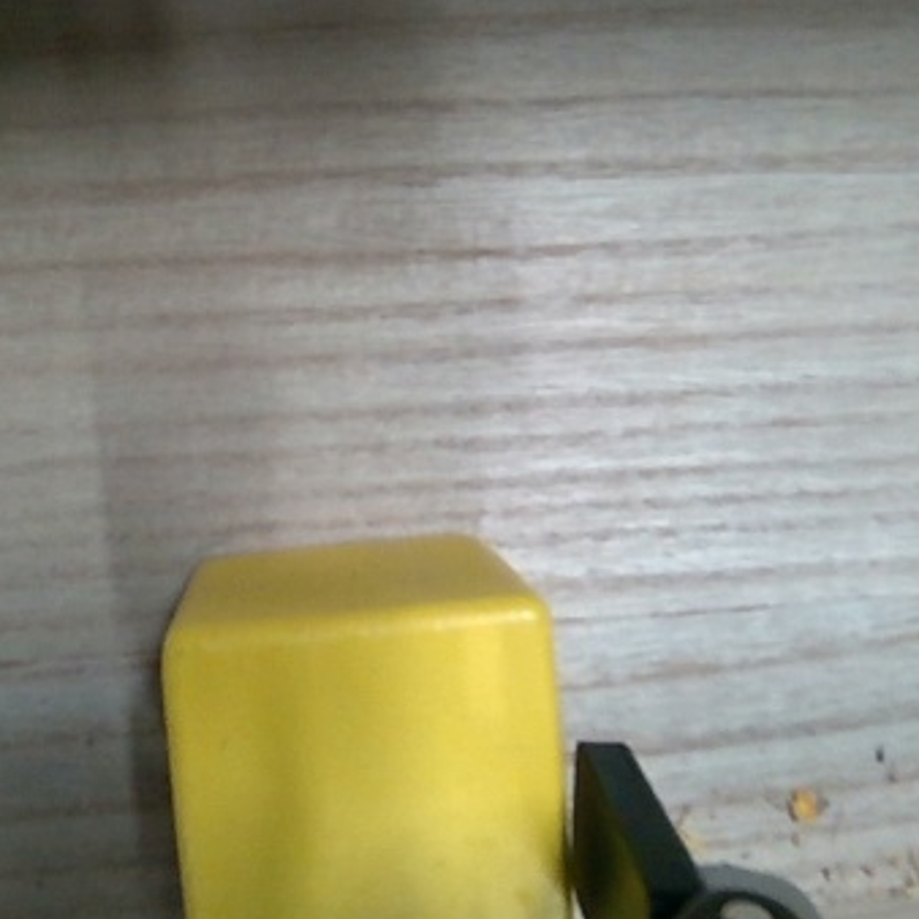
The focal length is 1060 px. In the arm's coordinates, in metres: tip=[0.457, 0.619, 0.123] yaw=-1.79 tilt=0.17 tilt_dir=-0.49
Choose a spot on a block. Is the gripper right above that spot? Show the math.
Block: at (365, 700)
Spot straight below the gripper: (274, 767)
Offset right in the picture ~ 0.011 m
Offset up in the picture ~ 0.019 m
Picture right, in the arm's axes = (cos(yaw), sin(yaw)) = (cos(-1.79), sin(-1.79)) = (-0.217, -0.976)
Picture up, in the arm's axes = (-sin(yaw), cos(yaw)) = (0.976, -0.217)
Move = offset right * picture right + offset up * picture up = 0.011 * (-0.217, -0.976) + 0.019 * (0.976, -0.217) = (0.016, -0.015) m
Goal = tip + move = (0.457, 0.619) + (0.016, -0.015) = (0.473, 0.604) m
Distance to move = sqrt(0.016**2 + (-0.015)**2) = 0.022 m
Lined up (within 0.02 m)? 0.022 >= 0.02, so no
